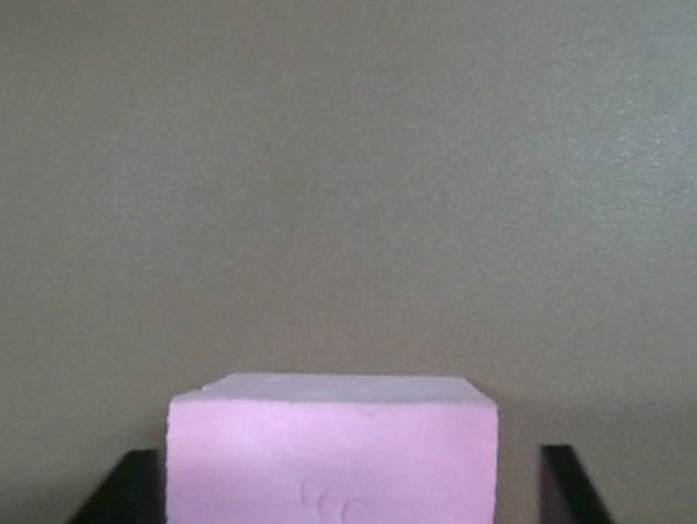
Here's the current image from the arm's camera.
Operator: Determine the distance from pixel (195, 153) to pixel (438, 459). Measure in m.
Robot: 0.118
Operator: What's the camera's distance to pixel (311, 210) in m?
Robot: 0.199
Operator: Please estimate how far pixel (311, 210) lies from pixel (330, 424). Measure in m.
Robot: 0.080
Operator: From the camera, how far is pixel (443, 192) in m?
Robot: 0.196
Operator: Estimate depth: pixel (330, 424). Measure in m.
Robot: 0.133
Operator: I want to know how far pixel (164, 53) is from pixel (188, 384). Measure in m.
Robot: 0.098
